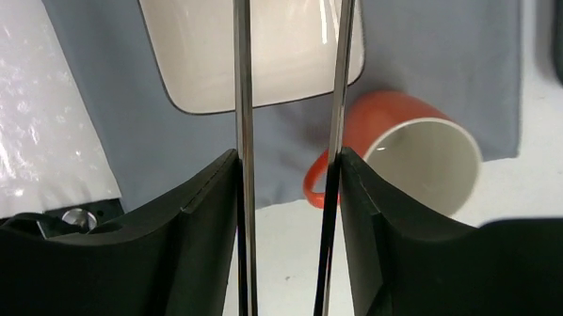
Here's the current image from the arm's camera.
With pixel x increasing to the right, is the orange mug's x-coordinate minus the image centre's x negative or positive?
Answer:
positive
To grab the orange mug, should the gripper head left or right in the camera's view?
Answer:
right
